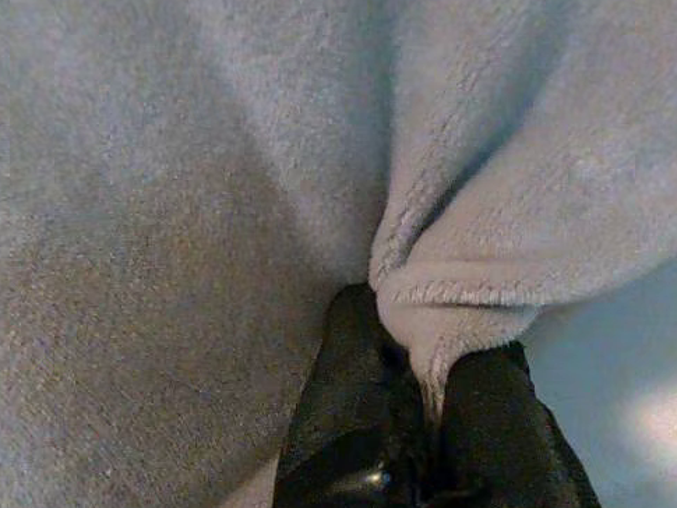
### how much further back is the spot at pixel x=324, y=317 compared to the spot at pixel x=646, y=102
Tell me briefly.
Looks like 23 mm.

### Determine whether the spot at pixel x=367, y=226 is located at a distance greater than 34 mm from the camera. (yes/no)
yes

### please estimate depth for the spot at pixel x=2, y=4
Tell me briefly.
About 71 mm.

